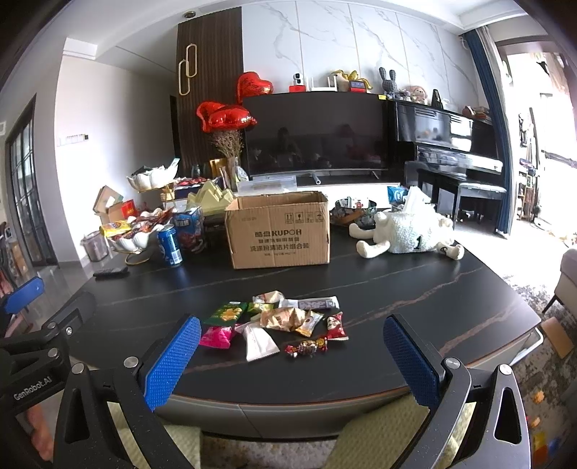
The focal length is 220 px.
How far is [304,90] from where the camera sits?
1.489 metres

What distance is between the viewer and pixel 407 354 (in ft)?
0.264

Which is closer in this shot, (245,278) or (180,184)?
(245,278)

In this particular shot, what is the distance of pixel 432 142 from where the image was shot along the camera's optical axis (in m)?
1.539

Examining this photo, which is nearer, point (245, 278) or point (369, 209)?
point (245, 278)

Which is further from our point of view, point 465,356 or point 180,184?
point 180,184

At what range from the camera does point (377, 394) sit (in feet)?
0.751

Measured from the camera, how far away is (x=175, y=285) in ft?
1.595

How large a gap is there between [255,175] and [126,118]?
2.219 metres

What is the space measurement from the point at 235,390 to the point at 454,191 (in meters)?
1.921

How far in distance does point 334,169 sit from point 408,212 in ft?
4.575

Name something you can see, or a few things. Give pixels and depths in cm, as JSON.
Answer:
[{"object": "open cardboard box", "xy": [280, 231], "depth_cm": 48.9}, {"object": "blue snack box", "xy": [189, 227], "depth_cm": 59.9}, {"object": "white packet", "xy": [259, 343], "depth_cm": 31.4}, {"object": "pink packet", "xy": [216, 336], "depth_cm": 31.2}, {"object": "black table", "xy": [415, 285], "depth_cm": 42.2}, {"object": "remote", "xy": [110, 272], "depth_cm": 53.3}]

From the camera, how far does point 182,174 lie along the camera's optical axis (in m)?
1.871

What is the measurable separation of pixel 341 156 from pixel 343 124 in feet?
0.935

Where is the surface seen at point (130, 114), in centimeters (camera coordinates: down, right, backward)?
(-183.7, -222.6, -202.9)

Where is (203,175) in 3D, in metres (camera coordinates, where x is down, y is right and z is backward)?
(-0.654, -0.791, -1.813)

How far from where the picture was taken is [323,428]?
0.820 ft

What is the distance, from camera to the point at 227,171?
171.6cm
